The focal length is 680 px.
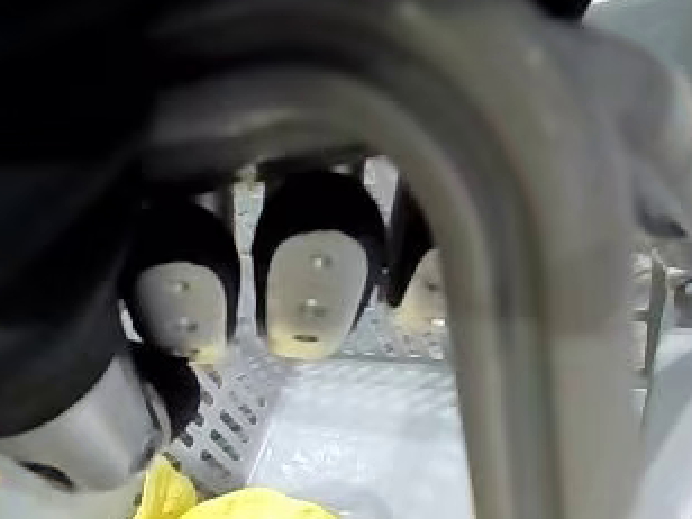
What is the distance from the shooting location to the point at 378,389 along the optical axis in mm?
386

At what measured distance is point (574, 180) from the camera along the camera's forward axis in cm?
5.9

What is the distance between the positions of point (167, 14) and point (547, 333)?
0.132 feet

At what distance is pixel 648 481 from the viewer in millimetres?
145

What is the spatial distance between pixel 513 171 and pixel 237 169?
0.03 metres

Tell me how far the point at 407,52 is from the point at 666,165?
54 millimetres

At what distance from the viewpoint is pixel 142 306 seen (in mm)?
95

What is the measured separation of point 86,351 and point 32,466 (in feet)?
0.09

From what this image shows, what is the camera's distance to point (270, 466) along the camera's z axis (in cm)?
37.7

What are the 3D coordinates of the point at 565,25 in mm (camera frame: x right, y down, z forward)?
(16, -17, 60)

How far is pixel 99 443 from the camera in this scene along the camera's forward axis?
0.09 metres

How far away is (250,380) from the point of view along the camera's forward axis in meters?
0.39

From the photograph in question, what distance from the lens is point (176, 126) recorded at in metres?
0.06

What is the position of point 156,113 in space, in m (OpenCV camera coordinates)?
(-0.017, -0.013, 0.061)

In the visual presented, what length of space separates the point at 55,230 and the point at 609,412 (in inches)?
2.03

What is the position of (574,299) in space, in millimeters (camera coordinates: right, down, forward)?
(18, 4, 60)

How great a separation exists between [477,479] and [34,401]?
1.92 inches

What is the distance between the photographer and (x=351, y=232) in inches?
3.73
